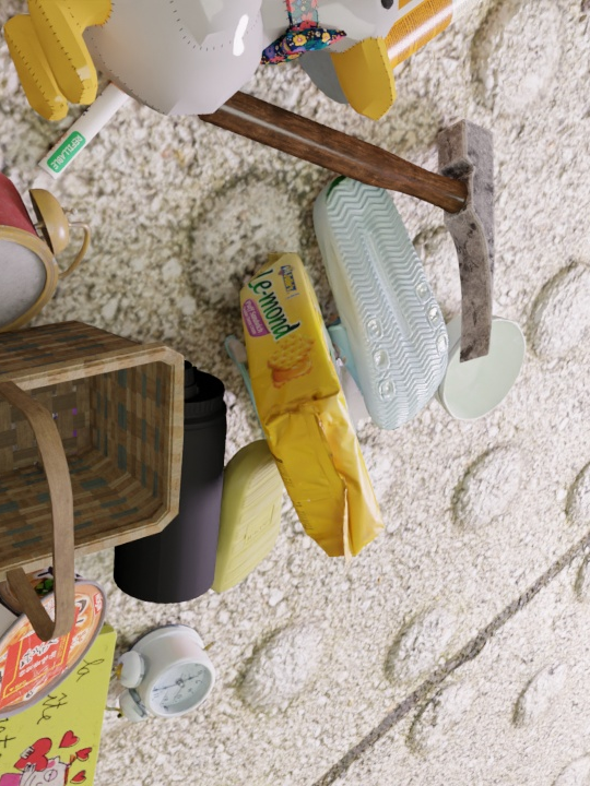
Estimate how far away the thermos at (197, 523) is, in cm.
81.7
